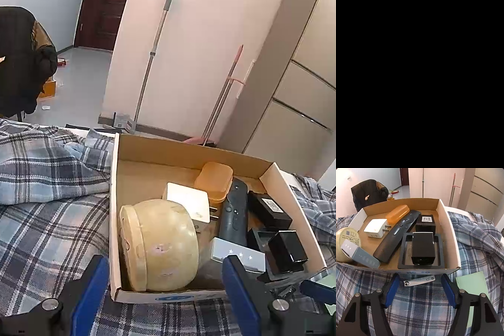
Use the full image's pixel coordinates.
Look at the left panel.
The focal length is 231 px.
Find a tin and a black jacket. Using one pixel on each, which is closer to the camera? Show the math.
Tin: at (162, 243), depth ≈ 14.7 cm
Black jacket: at (1, 59), depth ≈ 80.3 cm
Depths: 14.7 < 80.3
Closer to the camera: tin
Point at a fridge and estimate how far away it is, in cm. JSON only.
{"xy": [327, 59], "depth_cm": 82.5}
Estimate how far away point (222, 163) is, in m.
0.317
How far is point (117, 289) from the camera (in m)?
0.145
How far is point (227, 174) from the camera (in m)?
0.288
